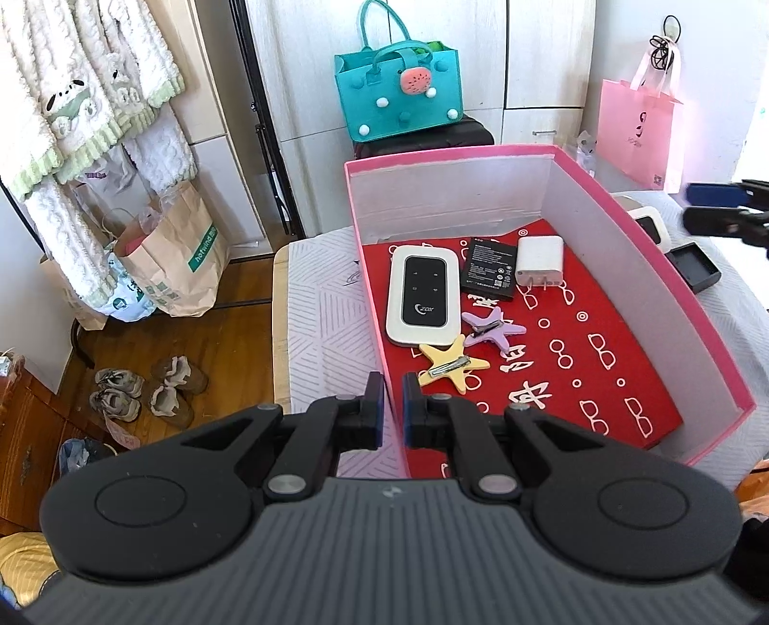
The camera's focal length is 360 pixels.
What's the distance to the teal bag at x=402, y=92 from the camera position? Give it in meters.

About 0.73 m.

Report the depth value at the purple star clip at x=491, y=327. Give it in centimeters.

The depth is 27 cm.

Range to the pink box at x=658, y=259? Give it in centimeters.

Somewhere near 20 cm.

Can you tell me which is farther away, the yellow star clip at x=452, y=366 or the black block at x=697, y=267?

The black block is farther.

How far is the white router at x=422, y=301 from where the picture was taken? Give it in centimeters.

About 29 cm from the camera.

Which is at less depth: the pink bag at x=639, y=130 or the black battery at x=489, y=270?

the black battery

